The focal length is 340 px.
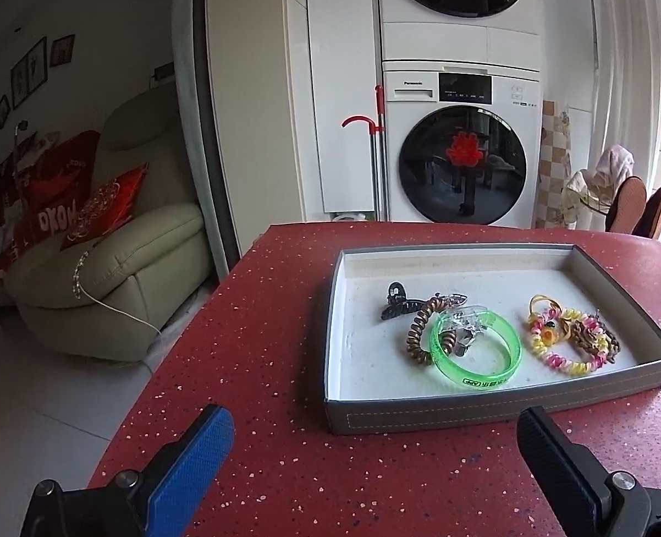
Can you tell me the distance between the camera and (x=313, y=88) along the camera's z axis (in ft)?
3.816

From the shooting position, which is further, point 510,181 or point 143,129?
point 143,129

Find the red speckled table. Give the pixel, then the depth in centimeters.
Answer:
[370, 527], 14.5 centimeters

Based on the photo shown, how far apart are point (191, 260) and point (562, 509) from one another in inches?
47.98

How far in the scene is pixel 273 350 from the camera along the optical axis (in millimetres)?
295

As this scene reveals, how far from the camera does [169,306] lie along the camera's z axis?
1.032 m

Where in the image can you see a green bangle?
(502, 373)

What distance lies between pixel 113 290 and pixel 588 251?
1.089 meters

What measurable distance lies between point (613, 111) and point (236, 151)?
1340 mm

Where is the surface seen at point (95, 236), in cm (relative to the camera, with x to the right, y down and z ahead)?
(-91.3, -15.2, 108.7)

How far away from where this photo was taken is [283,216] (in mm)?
1104

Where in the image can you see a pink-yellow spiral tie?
(571,365)

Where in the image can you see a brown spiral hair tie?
(417, 335)

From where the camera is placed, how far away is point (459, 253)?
0.356 m

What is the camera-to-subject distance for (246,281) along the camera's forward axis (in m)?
0.414

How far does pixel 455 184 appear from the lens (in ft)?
3.943

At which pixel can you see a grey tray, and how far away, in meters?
[491, 410], 0.184 meters

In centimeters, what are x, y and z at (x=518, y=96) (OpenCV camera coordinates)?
(65.2, -65.9, 99.1)

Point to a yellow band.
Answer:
(541,302)

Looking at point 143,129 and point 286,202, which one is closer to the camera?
point 286,202

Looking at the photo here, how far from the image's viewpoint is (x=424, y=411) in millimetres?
186

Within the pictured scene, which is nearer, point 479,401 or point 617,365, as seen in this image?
point 479,401

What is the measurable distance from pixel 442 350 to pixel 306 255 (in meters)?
0.269
